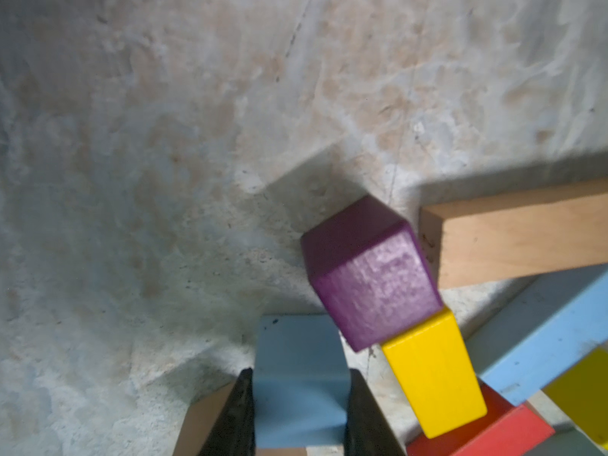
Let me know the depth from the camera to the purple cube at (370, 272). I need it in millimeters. 68
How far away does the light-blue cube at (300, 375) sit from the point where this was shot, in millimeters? 78
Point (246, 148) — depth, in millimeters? 82
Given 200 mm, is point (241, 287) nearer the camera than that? yep
